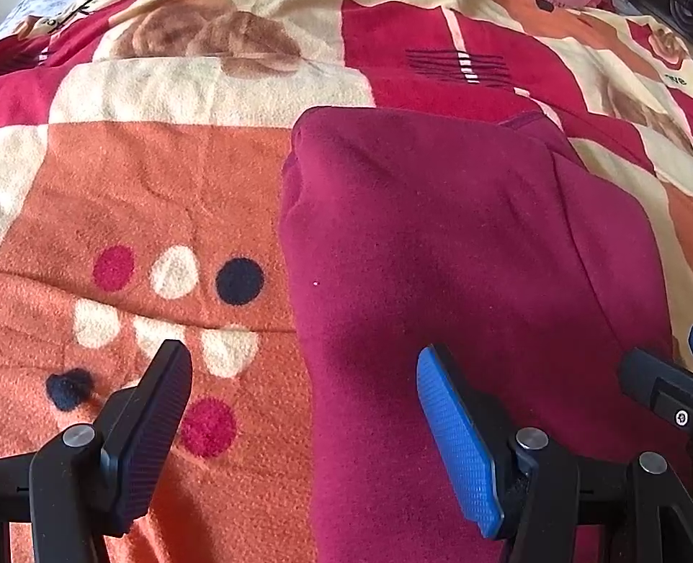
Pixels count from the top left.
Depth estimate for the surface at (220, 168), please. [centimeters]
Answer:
about 28.6 cm
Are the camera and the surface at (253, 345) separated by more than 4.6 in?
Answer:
yep
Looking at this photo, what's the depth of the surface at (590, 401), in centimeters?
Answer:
about 15.9 cm
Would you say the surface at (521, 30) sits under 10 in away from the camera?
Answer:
nope
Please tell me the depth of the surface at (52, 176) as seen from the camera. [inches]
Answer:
about 10.6 in
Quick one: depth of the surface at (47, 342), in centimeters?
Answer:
about 21.5 cm
